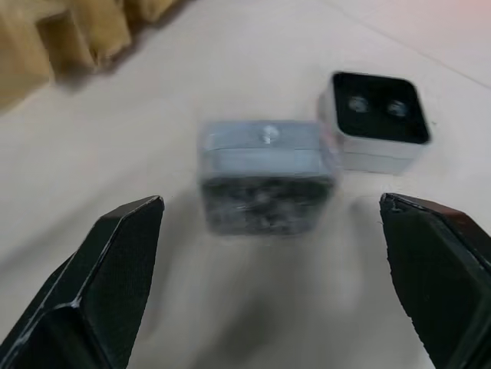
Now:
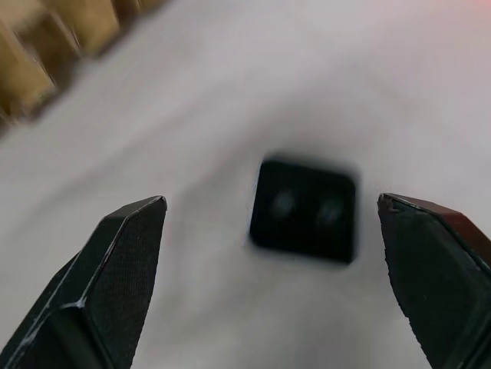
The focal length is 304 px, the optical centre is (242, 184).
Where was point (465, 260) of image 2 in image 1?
on the gripper
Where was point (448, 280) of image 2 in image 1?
on the gripper
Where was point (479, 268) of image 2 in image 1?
on the gripper
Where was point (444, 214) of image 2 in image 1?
on the gripper
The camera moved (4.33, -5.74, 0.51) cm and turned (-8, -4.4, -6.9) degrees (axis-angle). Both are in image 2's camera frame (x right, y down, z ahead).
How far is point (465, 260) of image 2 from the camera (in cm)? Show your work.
Match in image 1: it moves with the camera, so can't triangulate
Depth by eye ≈ 6.1 cm
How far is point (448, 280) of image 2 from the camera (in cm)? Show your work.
Match in image 1: it moves with the camera, so can't triangulate
Depth by eye ≈ 6.4 cm
